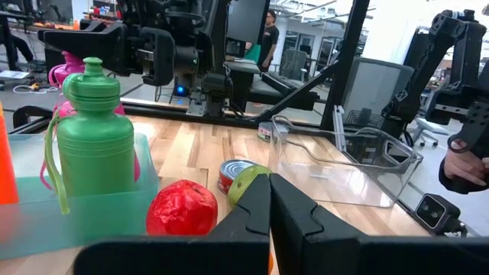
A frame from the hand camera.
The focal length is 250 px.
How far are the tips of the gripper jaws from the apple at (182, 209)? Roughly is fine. 17 cm
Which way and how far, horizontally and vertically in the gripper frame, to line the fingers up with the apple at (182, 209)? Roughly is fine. 8 cm left, 10 cm down
